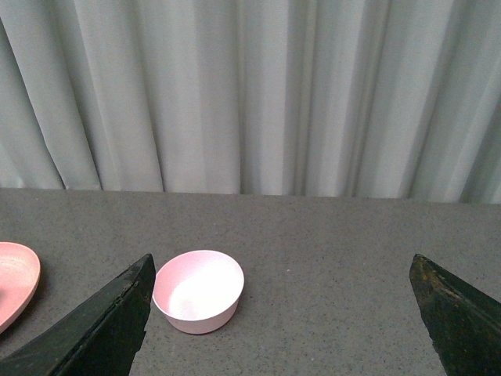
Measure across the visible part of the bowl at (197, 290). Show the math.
True span ≈ 12.0 cm
Opposite edges: (183, 330), (209, 251)
Apparent span = √((209 − 183)² + (330 − 251)²) = 83 px
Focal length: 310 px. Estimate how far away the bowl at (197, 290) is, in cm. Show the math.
Distance = focal length × true span / apparent span = 310 × 12.0 / 83 = 44.8 cm
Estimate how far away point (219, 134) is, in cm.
62.5
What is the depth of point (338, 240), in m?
0.56
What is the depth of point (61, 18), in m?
0.54
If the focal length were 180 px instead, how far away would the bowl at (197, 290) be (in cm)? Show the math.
Distance = focal length × true span / apparent span = 180 × 12.0 / 83 = 26.0 cm
